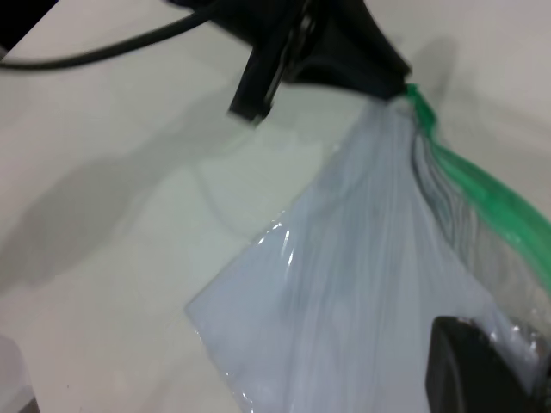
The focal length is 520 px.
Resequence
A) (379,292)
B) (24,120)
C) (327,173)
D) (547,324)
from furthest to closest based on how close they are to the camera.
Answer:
(24,120)
(327,173)
(379,292)
(547,324)

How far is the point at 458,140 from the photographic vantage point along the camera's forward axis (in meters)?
0.35

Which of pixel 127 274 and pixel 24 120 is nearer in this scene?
pixel 127 274

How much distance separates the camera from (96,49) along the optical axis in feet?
2.05

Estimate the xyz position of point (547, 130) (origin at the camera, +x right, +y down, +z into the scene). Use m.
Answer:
(0.167, -0.049, 0.320)

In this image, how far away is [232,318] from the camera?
38.1cm

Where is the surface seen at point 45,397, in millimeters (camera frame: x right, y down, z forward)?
(-185, 153, 435)

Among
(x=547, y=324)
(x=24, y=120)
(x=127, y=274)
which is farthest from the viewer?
(x=24, y=120)

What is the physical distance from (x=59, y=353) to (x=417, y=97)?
1.162ft

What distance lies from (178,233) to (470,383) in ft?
1.20

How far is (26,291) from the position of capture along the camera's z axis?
1.640 ft

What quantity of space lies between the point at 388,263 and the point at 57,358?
0.30 metres

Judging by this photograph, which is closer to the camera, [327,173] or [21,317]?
[327,173]

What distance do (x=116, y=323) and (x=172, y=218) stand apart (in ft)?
0.32

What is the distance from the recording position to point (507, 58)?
1.160 feet

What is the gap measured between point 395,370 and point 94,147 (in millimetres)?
388

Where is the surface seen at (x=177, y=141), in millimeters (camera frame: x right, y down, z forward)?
(-87, -65, 490)

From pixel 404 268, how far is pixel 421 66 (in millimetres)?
164

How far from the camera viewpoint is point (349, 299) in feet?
1.04

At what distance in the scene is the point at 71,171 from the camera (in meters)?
0.55

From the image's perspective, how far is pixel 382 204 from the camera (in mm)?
327

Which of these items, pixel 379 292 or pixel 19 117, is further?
pixel 19 117

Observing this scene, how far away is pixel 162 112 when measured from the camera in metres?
0.52
